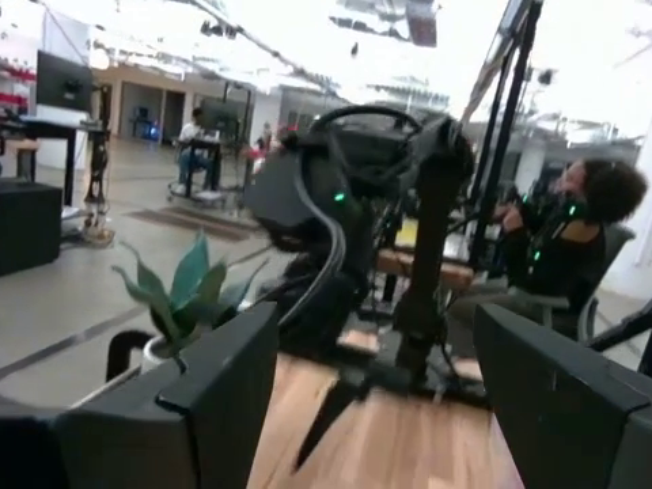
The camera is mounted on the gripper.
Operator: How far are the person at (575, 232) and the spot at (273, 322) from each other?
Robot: 189 cm.
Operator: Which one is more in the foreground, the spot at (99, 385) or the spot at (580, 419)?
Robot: The spot at (580, 419).
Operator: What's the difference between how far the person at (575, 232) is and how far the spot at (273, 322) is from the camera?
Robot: 160 cm.
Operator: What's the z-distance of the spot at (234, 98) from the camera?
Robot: 534 cm.
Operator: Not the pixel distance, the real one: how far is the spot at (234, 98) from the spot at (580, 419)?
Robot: 569 cm.
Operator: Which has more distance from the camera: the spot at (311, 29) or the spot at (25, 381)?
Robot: The spot at (311, 29).
